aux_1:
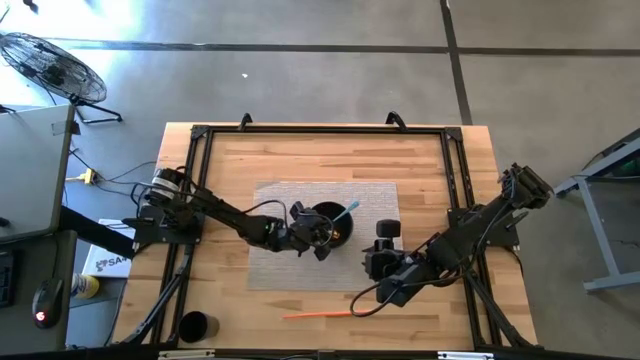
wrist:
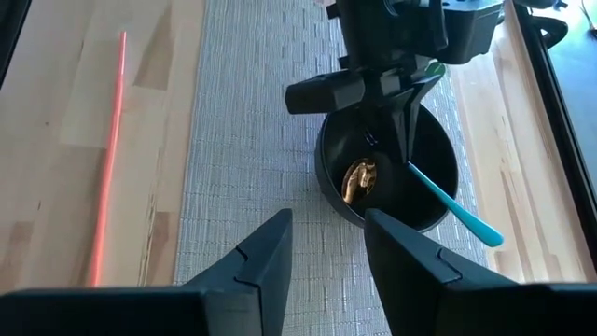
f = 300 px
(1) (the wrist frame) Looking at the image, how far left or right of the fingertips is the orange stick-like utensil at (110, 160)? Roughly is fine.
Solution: It comes to 19 cm left.
